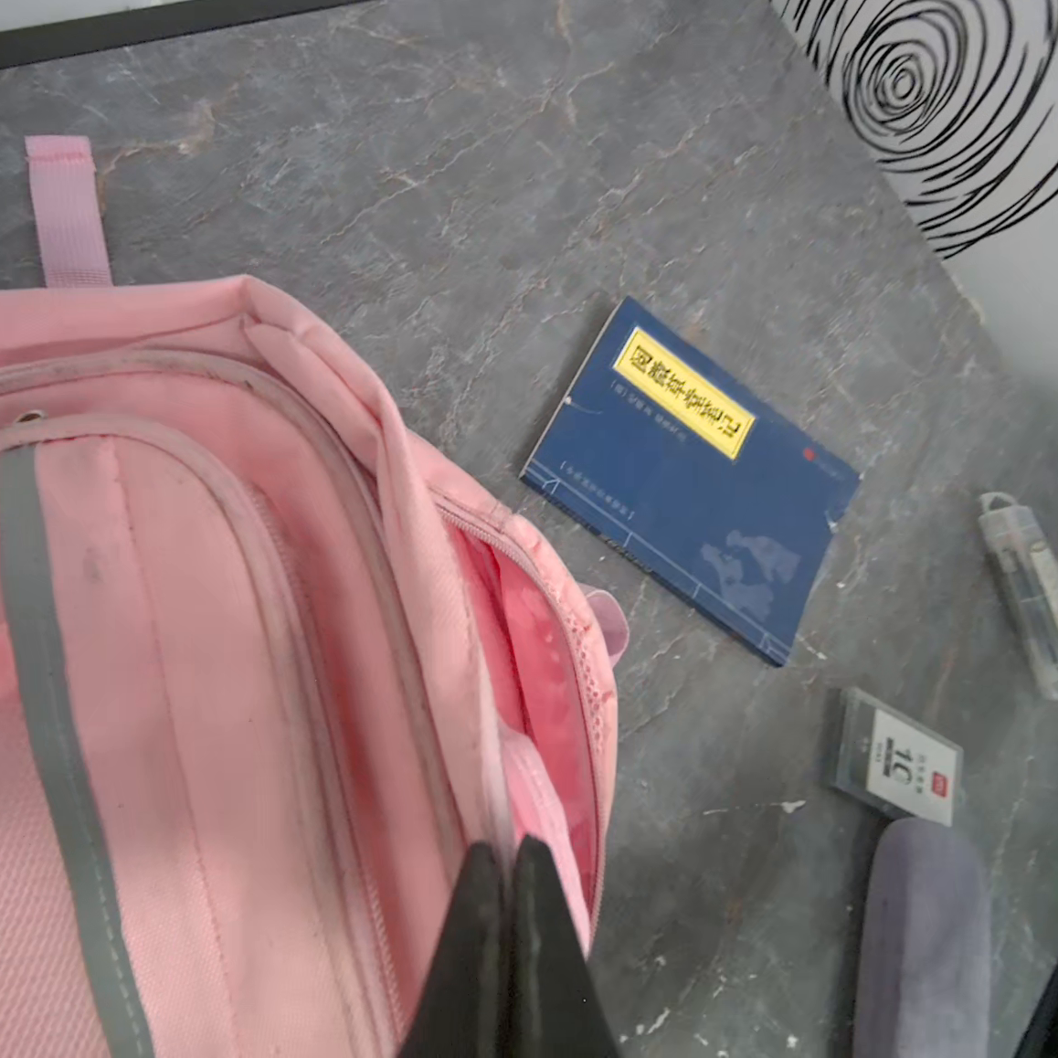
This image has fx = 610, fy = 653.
Reading the image from its left edge, does the blue book near (665, 458) come later than the white card near (915, 781)?
no
If the arm picks up the white card near (915, 781) and sets it down on the blue book near (665, 458), is its sideways motion in the image leftward?
yes
